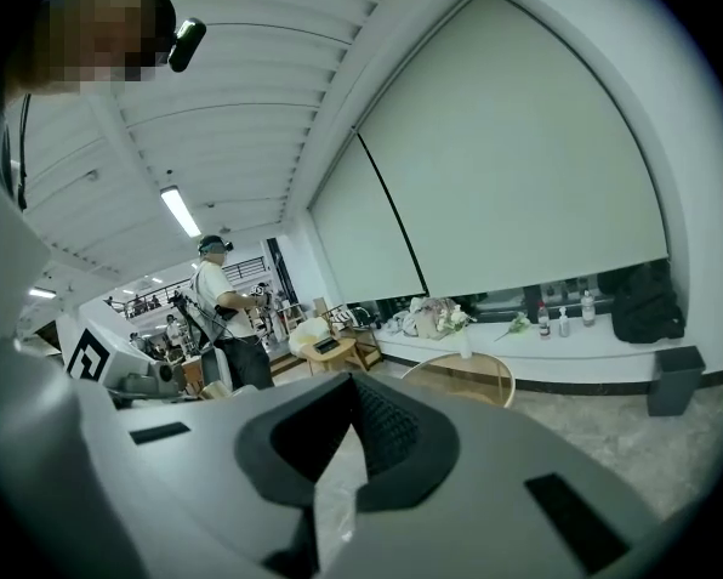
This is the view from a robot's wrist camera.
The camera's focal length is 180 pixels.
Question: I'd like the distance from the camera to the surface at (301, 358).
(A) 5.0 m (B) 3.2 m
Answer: (B)

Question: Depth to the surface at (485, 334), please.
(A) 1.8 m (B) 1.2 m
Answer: (B)

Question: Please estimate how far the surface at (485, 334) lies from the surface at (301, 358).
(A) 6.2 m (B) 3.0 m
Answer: (B)

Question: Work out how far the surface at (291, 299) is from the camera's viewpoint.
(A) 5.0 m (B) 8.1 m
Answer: (A)

